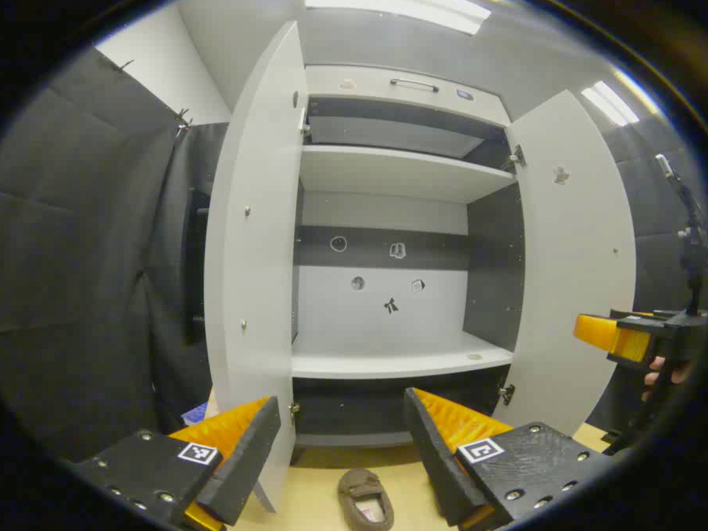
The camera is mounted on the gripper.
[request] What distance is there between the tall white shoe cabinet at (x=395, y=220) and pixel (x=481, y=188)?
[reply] I'd say 10.5 inches.
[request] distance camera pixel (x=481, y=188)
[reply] That's 23.1 inches.
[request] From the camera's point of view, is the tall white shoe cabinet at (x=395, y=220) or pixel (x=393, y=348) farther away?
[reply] The tall white shoe cabinet at (x=395, y=220) sits farther back.
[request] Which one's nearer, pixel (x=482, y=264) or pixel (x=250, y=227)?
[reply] Pixel (x=250, y=227) sits closer.
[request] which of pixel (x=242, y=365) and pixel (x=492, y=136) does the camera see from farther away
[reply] It's pixel (x=492, y=136).
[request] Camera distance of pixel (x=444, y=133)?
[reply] Its depth is about 23.7 inches.
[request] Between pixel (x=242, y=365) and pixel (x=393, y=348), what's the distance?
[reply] It comes to 16.8 inches.
